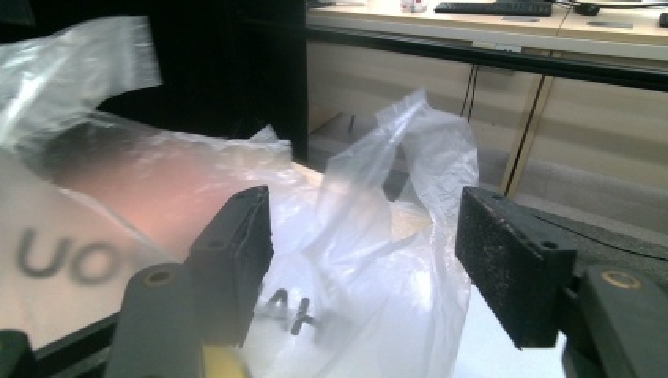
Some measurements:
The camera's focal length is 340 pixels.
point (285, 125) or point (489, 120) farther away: point (285, 125)
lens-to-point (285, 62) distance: 1.45 m
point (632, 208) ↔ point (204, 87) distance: 1.97 m
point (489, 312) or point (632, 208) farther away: point (632, 208)
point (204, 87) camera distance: 1.60 m
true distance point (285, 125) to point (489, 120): 0.91 m
